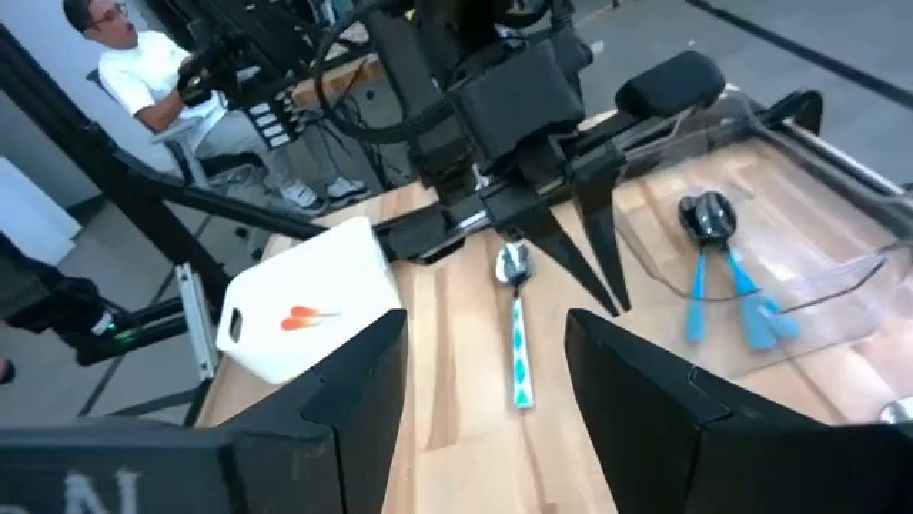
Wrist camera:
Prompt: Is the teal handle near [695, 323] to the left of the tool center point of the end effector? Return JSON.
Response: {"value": false}

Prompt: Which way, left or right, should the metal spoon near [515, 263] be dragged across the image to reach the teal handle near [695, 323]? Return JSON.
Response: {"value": "right"}

